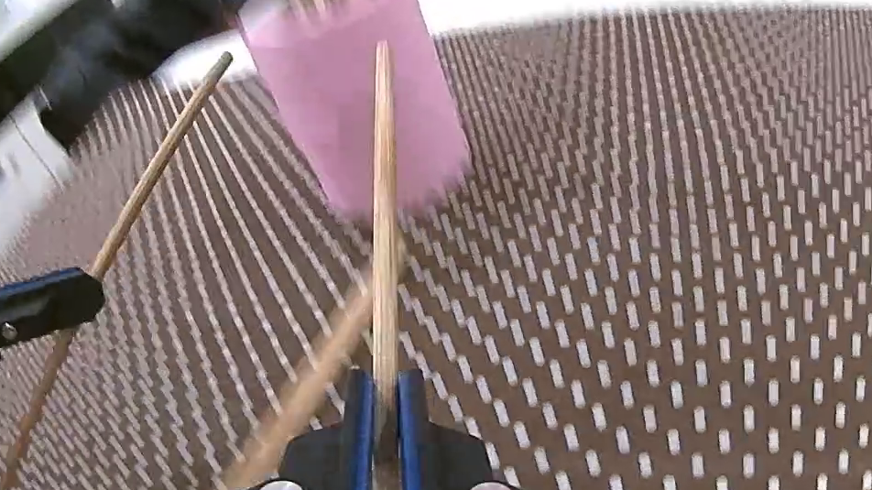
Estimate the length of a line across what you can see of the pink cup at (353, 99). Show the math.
Real size ≈ 7.9 cm
Edge pixels: (283, 124), (441, 68)
Size in the image = √((441 − 283)² + (124 − 68)²) = 168 px
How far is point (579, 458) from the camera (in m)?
0.163
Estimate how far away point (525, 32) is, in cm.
37.0
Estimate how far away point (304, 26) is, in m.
0.214
